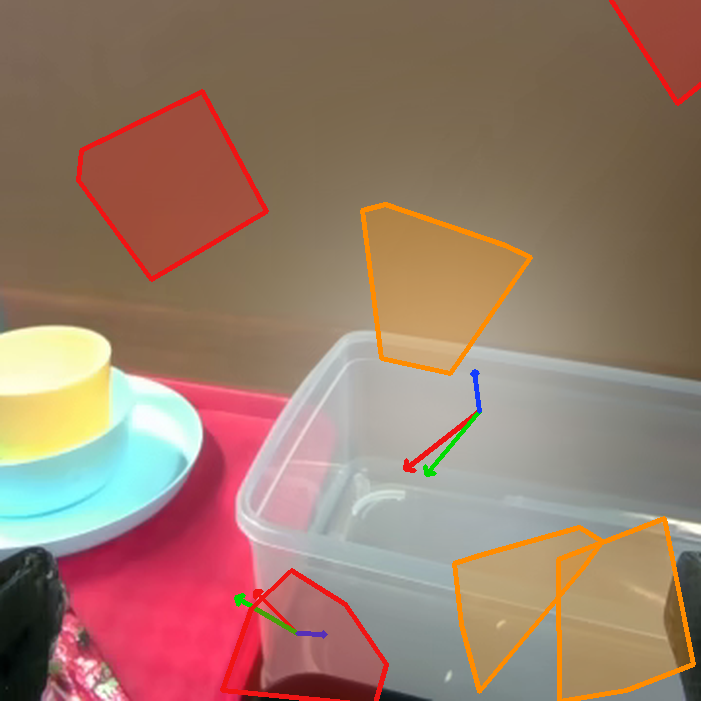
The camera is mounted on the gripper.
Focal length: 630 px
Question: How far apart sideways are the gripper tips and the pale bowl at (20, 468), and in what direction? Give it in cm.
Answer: left: 17.5cm

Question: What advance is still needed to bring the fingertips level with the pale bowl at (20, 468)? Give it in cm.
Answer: 19.1cm

